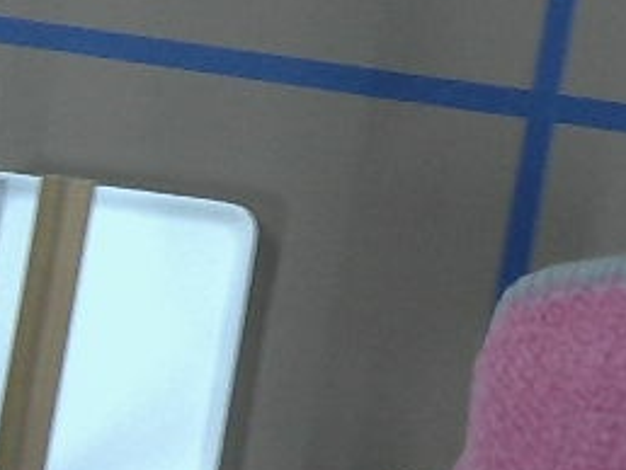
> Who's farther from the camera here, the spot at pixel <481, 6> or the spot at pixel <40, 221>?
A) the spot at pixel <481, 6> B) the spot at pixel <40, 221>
A) the spot at pixel <481, 6>
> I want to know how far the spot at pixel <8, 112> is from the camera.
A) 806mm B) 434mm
B) 434mm
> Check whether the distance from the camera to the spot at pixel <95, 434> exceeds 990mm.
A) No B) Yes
A) No
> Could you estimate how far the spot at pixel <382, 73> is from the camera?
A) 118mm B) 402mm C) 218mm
B) 402mm
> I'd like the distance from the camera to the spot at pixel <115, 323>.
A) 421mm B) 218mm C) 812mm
A) 421mm
